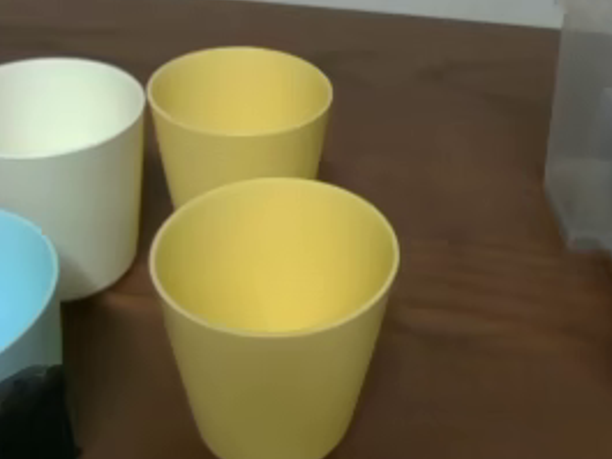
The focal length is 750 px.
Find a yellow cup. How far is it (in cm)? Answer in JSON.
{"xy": [275, 252], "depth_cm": 27.3}
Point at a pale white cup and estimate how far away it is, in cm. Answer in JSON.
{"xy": [38, 118], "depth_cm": 32.5}
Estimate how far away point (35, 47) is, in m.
0.501
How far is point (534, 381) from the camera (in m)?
0.309
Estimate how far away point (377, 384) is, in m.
0.299
